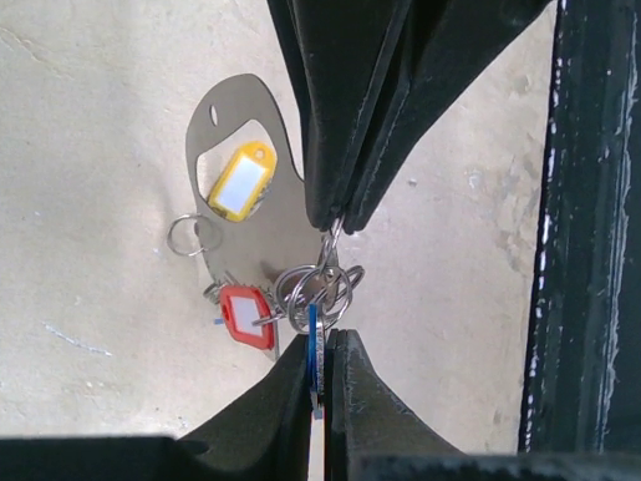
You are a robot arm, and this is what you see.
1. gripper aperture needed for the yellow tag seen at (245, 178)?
2.3 centimetres
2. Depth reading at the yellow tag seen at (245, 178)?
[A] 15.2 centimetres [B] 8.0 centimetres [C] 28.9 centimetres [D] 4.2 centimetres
[C]
